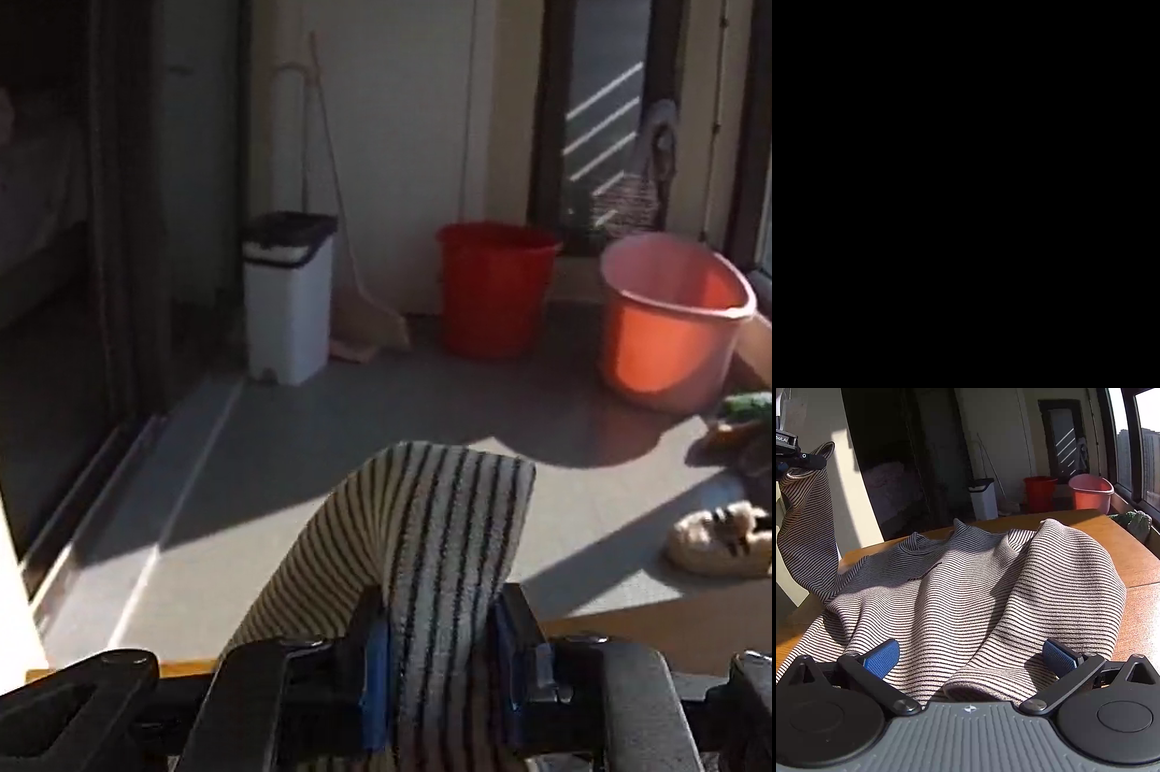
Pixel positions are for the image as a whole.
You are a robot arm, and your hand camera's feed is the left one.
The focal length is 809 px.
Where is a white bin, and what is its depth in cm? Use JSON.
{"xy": [285, 295], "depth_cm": 189.7}
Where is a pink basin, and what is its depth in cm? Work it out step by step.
Pixel: (670, 321)
Edge pixels: (604, 307), (737, 342)
Span in pixels = √((737 - 604)² + (342 - 307)²) = 138 px
Real span ≈ 35.4 cm
Depth = focal length × real span / span in pixels = 809 × 35.4 / 138 = 207.5 cm
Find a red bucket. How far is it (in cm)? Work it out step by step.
Pixel: (495, 286)
Edge pixels: (441, 291), (548, 291)
Span in pixels = 548 - 441 = 107 px
Real span ≈ 29.2 cm
Depth = focal length × real span / span in pixels = 809 × 29.2 / 107 = 220.8 cm
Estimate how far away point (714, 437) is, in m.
1.793
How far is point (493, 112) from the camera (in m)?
2.288
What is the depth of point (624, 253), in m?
2.185
